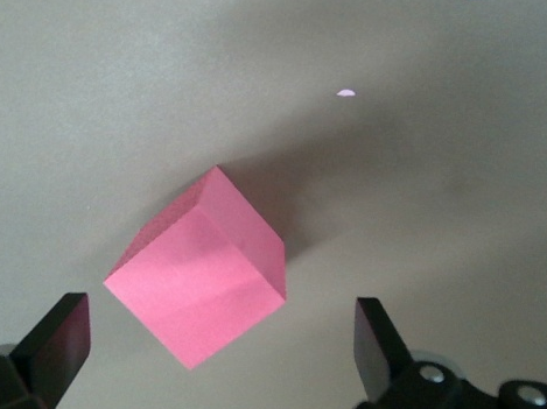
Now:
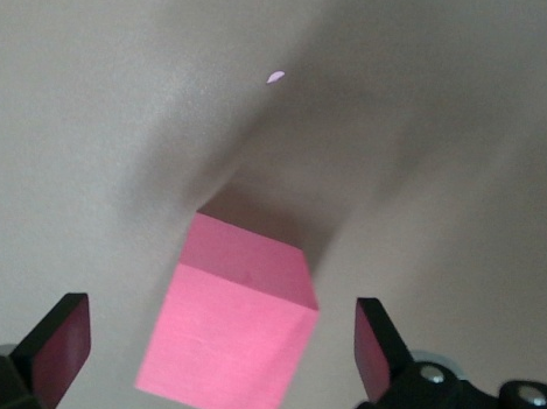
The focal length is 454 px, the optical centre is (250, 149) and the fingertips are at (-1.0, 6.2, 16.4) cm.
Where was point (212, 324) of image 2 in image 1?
[196, 266]
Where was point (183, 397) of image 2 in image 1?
[137, 311]
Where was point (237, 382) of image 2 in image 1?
[188, 321]
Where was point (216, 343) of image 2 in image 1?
[190, 282]
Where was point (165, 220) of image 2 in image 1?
[185, 157]
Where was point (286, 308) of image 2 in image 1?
[261, 284]
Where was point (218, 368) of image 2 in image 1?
[179, 303]
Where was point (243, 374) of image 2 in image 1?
[196, 317]
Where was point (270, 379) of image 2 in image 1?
[215, 332]
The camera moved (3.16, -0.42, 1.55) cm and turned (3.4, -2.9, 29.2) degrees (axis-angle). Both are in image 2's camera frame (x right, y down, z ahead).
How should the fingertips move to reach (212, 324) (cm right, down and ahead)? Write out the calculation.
Match in image 1: (196, 266)
Lens distortion: small
Corrected for the turn = (196, 266) rotated by (-3.4, 2.9, -29.2) degrees = (289, 300)
Parallax in x = 289 - 212 = 77 px
Pixels from centre = 289 - 250 = 39 px
Depth = (focal length · move right - pixels from centre · move ahead) / parallax = (454 · 3.16 - 39 · 1.55) / 77 = (1434.64 - 60.45) / 77 = 1374.19 / 77 = 17.8 cm
Right of the camera = (x - centre x) · depth / focal length = (212 - 250) · 17.8 / 454 = -1.5 cm
Down from the camera = (y - centre y) · depth / focal length = (324 - 149) · 17.8 / 454 = 6.9 cm
From the fingertips = (right, down, depth) - fingertips = (-1.5, 6.9, 17.8) - (-1.0, 6.2, 16.4) = (-0.5, 0.7, 1.4) cm
If I closed now, would that point be between the fingertips? maybe
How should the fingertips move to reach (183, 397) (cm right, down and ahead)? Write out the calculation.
Match in image 1: (137, 311)
Lens distortion: small
Corrected for the turn = (137, 311) rotated by (-3.4, 2.9, -29.2) degrees = (259, 370)
Parallax in x = 259 - 183 = 76 px
Pixels from centre = 259 - 250 = 9 px
Depth = (focal length · move right - pixels from centre · move ahead) / parallax = (454 · 3.16 - 9 · 1.55) / 76 = (1434.64 - 13.95) / 76 = 1420.69 / 76 = 18.7 cm
Right of the camera ≈ -2.8 cm
Down from the camera ≈ 10.4 cm
From the fingertips = (right, down, depth) - fingertips = (-2.8, 10.4, 18.7) - (-1.0, 6.2, 16.4) = (-1.8, 4.2, 2.3) cm
If I closed now, would that point be between the fingertips? no
